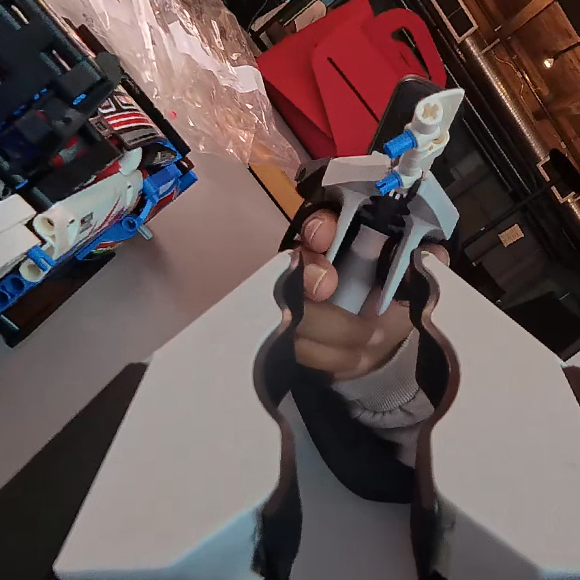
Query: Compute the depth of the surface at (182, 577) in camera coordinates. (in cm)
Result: It's 6.4 centimeters away.
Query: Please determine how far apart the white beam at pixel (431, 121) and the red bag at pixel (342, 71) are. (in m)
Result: roughly 0.937 meters
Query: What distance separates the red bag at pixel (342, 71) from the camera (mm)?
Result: About 1012 millimeters from the camera.
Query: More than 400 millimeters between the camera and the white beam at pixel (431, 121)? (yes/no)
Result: No
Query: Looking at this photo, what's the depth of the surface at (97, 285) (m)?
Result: The depth is 0.281 meters.
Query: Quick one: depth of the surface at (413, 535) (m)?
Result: I'd estimate 0.406 meters.
